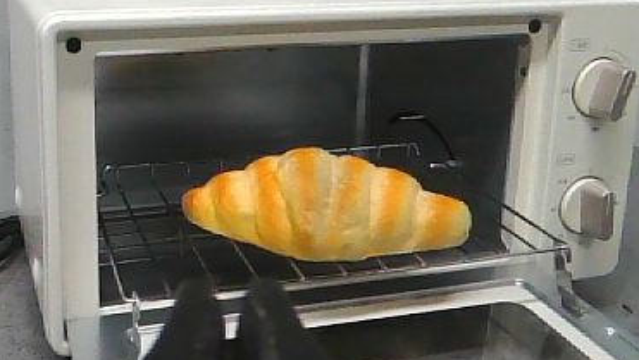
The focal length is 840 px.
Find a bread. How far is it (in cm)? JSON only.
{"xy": [309, 204], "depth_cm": 43.9}
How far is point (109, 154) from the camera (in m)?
0.672
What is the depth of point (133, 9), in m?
0.426
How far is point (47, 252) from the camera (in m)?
0.439
